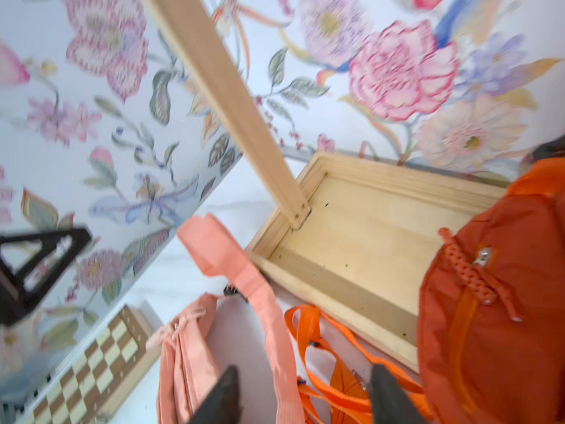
Compute the lateral displacement of the orange bag at <551, 289> from the center of the fingertips. Answer: right 21.1 cm
What is the projected distance from the fingertips to the orange bag at <551, 289> along the approach direction? Answer: roughly 12.3 cm
